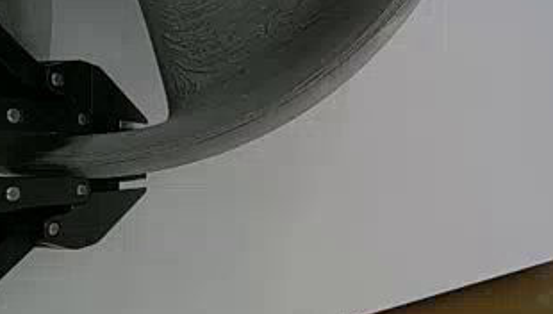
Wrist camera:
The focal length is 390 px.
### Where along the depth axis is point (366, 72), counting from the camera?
22.6 cm.

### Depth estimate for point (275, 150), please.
23.5 cm.

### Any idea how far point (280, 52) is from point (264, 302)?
17.6 cm.

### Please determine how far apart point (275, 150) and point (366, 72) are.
7.2 cm.

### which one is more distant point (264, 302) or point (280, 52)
Point (264, 302).

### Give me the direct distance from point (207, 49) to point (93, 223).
7.1 cm.

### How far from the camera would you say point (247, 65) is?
14.1 cm.

